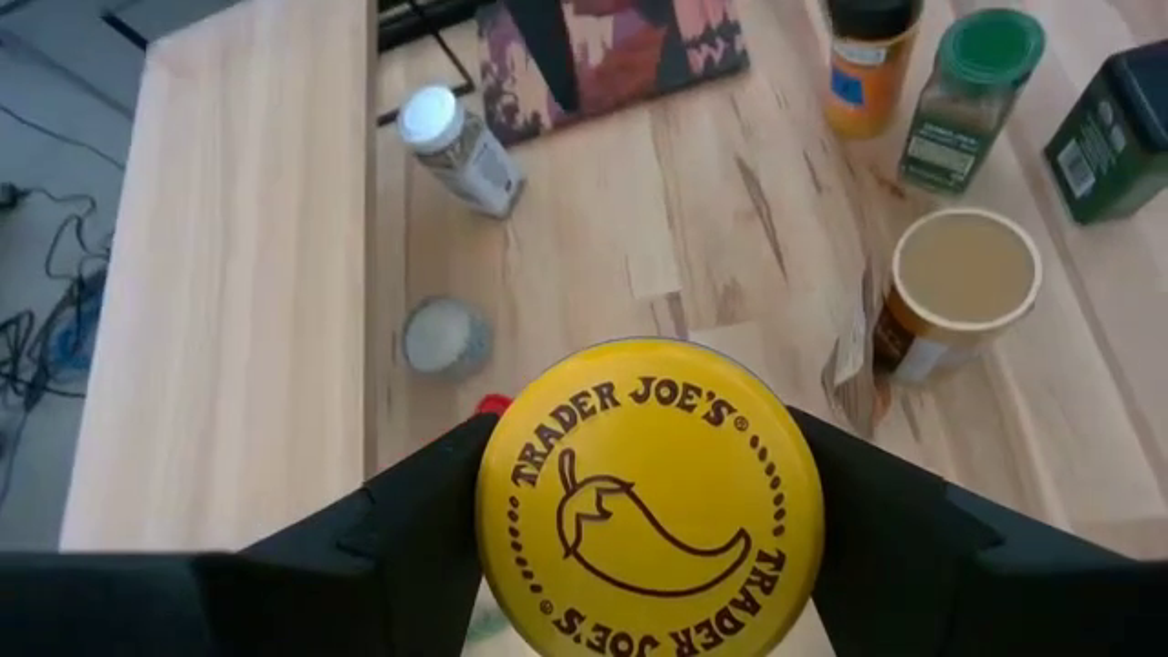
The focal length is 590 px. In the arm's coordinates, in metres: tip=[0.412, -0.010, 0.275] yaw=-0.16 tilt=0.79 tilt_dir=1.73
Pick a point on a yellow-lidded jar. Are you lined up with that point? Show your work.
Yellow-lidded jar: at (650, 491)
Spot straight below the gripper: (643, 437)
Offset right in the picture ≈ 0.007 m
Offset up in the picture ≈ -0.013 m
Picture right, in the arm's axes = (cos(yaw), sin(yaw)) = (cos(-0.16), sin(-0.16)) = (0.987, -0.159)
Picture up, in the arm's axes = (-sin(yaw), cos(yaw)) = (0.159, 0.987)
Move = offset right × picture right + offset up × picture up = 0.007 × (0.987, -0.159) + (-0.013) × (0.159, 0.987) = (0.005, -0.014) m
Goal = tip + move = (0.412, -0.010) + (0.005, -0.014) = (0.417, -0.024) m
Distance to move = √(0.005² + (-0.014)²) = 0.015 m
Lined up (within 0.02 m)? 0.015 < 0.02, so yes
